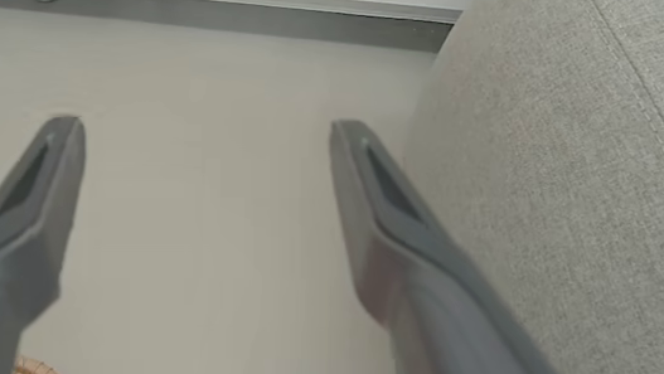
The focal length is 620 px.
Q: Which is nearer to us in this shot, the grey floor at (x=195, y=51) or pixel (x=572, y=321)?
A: Pixel (x=572, y=321).
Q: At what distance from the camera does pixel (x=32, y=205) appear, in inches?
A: 3.2 inches.
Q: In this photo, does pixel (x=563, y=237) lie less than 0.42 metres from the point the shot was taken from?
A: Yes.
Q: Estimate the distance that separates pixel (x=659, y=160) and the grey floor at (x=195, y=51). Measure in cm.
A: 56.8 centimetres.
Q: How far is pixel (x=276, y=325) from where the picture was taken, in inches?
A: 21.9 inches.
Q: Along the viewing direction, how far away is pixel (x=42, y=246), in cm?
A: 8.1 centimetres.
